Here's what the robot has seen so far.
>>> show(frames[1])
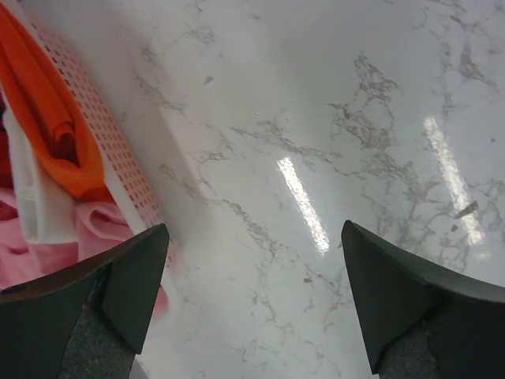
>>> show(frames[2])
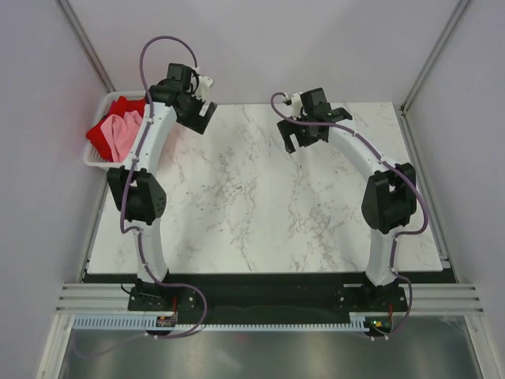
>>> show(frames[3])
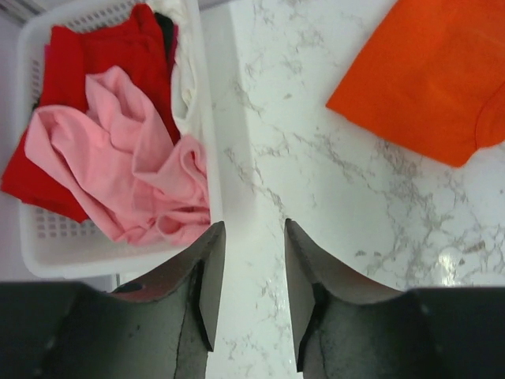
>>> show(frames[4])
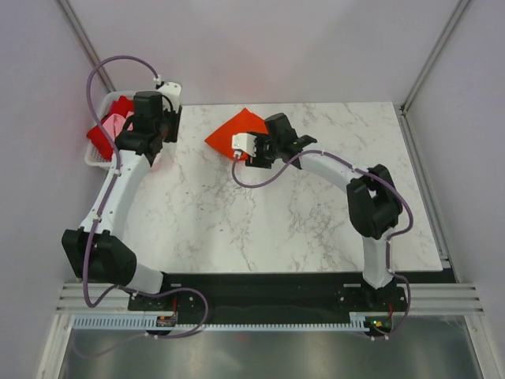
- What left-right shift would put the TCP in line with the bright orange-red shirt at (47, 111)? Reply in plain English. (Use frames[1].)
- I'd say 134 millimetres left.
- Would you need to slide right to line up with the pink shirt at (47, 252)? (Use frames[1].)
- nope
